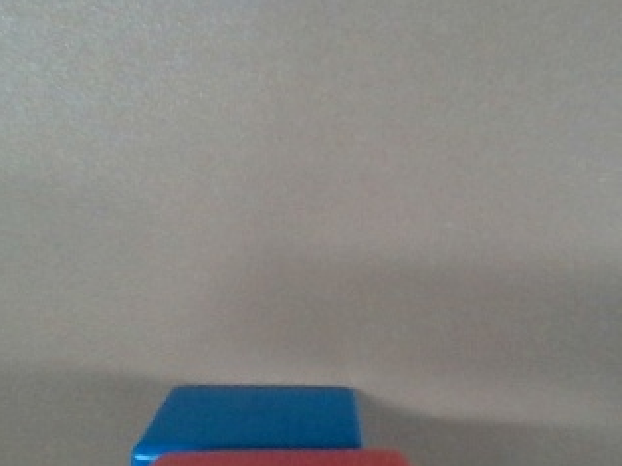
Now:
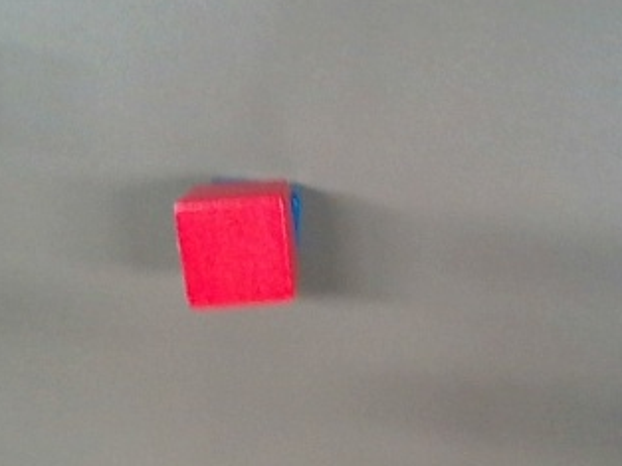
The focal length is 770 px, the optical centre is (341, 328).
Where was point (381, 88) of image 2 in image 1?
[518, 189]
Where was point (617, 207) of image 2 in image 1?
out of view
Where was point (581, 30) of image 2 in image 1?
out of view
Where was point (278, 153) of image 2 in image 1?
[304, 328]
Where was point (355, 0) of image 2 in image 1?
[462, 11]
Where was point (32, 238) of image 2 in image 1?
out of view
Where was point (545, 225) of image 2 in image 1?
out of view
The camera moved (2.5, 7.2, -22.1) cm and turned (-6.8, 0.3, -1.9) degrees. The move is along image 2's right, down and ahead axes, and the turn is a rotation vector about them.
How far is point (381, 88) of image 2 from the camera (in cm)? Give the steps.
Same point in image 1: (518, 189)
Lens distortion: small
Without the rotation = (518, 189) rotated by (6.8, -0.3, 1.9) degrees = (525, 98)
Shift in x = 525 - 381 = 144 px
Pixels from centre = 525 - 341 = 184 px
Depth = (focal length * move right - pixels from centre * move ahead) / shift = (770 * 2.5 - 184 * (-22.1)) / 144 = (1925 - (-4066.4)) / 144 = 5991.4 / 144 = 41.6 cm
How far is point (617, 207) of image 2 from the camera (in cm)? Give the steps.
Same point in image 1: out of view, so can't triangulate
Estimated depth: about 43.1 cm
